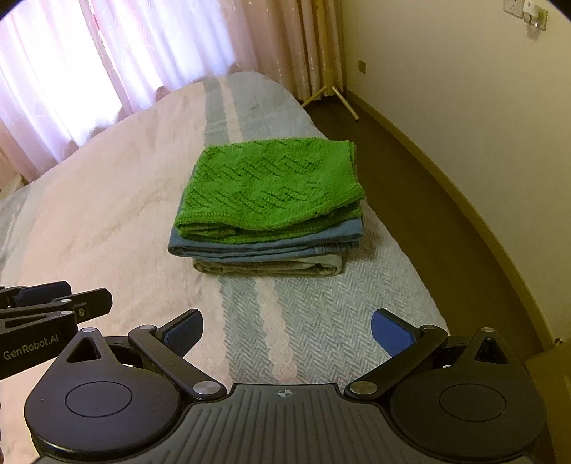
> distance camera point (473, 268)
Measure in mm.
984
> How far does point (112, 102) lie from the point of view of this shot, in mm?
1158
> Pick the nearer of point (175, 145) and point (194, 381).
point (194, 381)
